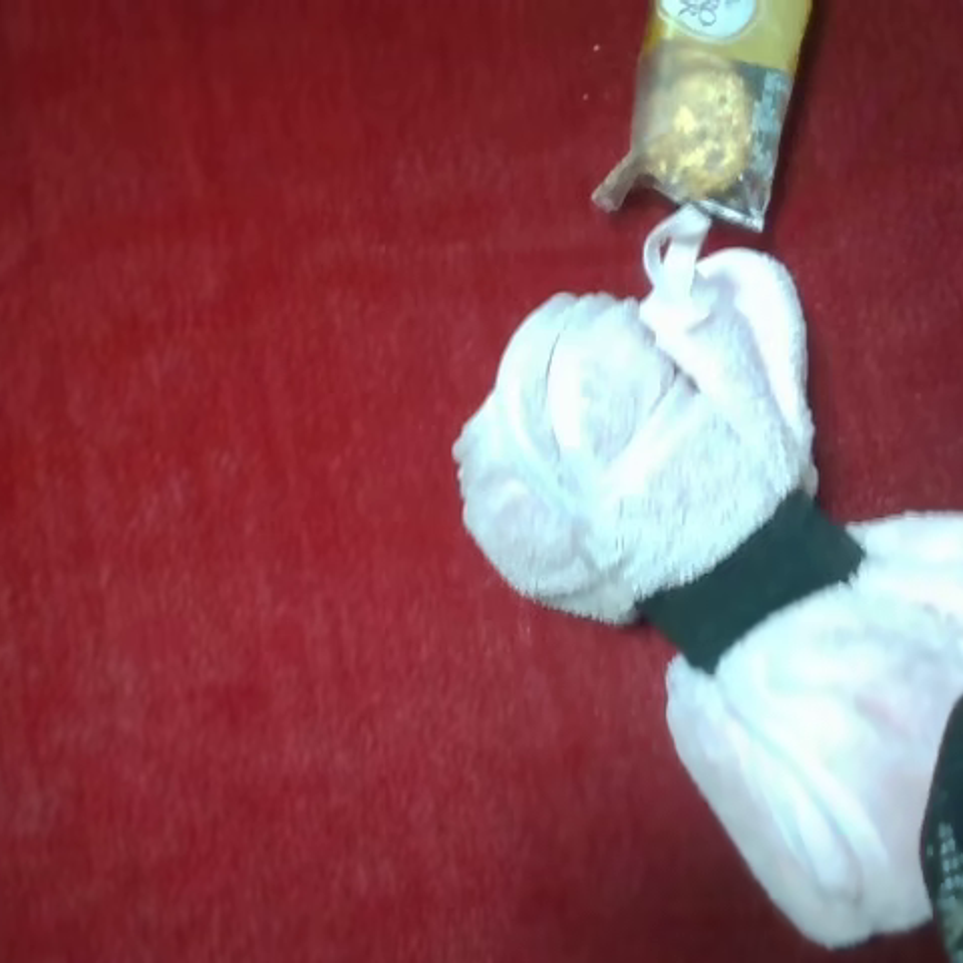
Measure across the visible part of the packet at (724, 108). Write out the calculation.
Real span ≈ 4.3 cm
Endpoints: (637, 90), (782, 121)
Span in the image = √((782 - 637)² + (121 - 90)²) = 148 px
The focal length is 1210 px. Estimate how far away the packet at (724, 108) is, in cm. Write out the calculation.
Depth = focal length · real span / span in the image = 1210 · 4.3 / 148 = 35.2 cm
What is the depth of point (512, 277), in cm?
38.5
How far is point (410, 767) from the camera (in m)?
0.37
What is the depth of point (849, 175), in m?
0.38
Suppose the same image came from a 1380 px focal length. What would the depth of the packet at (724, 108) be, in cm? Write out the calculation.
Depth = focal length · real span / span in the image = 1380 · 4.3 / 148 = 40.1 cm
